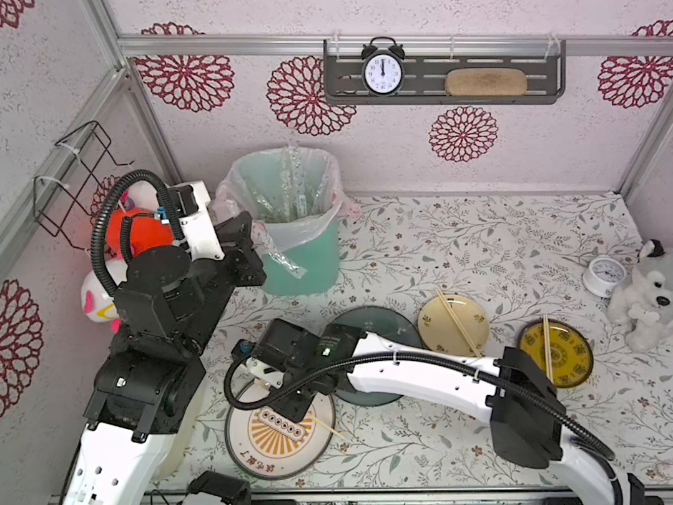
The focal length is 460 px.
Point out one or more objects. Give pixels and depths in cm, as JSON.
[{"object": "clear plastic chopstick wrapper", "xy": [296, 269], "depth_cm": 66.7}, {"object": "green trash bin with bag", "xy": [294, 201], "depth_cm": 93.1}, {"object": "white plush doll yellow glasses", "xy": [100, 306], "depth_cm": 80.9}, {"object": "white orange patterned plate", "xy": [263, 439], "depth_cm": 83.9}, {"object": "cream round plate", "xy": [438, 331], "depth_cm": 97.1}, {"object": "dark green glass plate", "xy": [384, 323], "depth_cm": 98.7}]
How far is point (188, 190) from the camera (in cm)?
50.9
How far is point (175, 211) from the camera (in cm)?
48.5
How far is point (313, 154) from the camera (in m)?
0.958
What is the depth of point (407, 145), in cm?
117.5
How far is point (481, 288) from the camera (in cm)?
106.2
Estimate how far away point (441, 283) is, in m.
1.066
